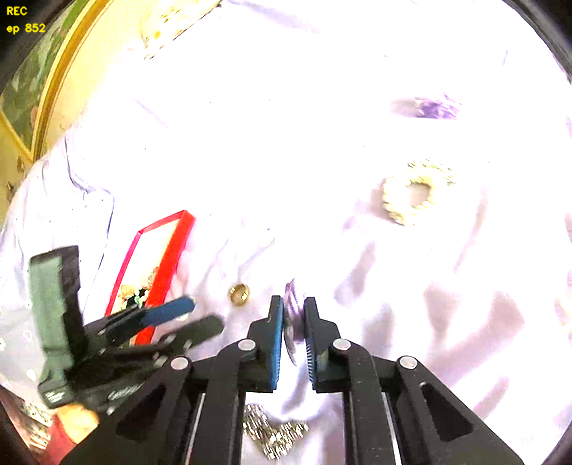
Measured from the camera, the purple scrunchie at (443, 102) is 169 mm away.
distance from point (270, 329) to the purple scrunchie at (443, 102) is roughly 287 mm
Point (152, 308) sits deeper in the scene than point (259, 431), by 65 mm.
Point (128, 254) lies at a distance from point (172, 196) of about 172 mm.
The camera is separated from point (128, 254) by 405 mm.
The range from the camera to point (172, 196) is 453 mm.
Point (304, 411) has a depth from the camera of 114 mm.
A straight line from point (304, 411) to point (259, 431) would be 39 mm long.
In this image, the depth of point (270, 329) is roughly 88 mm.
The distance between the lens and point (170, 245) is 305 mm.
